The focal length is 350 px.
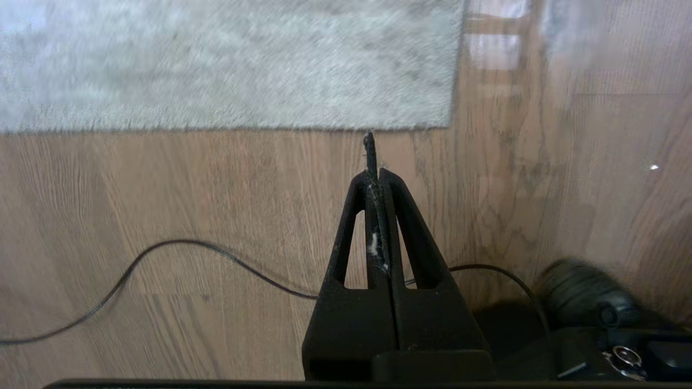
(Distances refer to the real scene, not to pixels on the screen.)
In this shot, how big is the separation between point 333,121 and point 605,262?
0.464 metres

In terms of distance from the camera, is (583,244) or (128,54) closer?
(128,54)

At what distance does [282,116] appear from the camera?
44.1cm

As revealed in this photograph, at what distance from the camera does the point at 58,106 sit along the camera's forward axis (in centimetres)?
45.2

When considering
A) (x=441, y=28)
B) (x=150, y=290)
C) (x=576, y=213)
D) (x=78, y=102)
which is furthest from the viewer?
(x=150, y=290)

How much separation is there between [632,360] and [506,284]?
8.29 inches

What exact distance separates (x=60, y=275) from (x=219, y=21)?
1.640ft

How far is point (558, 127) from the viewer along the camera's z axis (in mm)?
451

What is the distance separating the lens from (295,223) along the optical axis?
517 millimetres

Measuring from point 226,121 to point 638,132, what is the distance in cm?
53.1

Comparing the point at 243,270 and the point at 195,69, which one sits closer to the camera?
the point at 195,69

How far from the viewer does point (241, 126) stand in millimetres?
452

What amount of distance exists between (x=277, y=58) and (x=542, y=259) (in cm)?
47.5

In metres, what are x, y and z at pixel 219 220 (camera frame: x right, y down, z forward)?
(-0.188, 0.032, 0.519)

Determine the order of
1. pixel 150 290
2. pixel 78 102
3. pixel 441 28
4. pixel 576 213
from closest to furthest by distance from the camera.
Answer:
pixel 441 28
pixel 78 102
pixel 576 213
pixel 150 290

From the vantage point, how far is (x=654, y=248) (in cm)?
52.0

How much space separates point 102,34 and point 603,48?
59.2 centimetres

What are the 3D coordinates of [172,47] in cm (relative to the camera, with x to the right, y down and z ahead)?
(-20.7, -18.1, 41.5)

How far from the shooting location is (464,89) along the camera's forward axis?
17.18 inches

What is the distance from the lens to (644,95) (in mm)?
432

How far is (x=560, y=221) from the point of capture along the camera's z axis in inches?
19.97

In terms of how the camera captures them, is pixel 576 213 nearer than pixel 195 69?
No

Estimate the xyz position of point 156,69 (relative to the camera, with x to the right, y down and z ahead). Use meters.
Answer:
(-0.232, -0.159, 0.426)
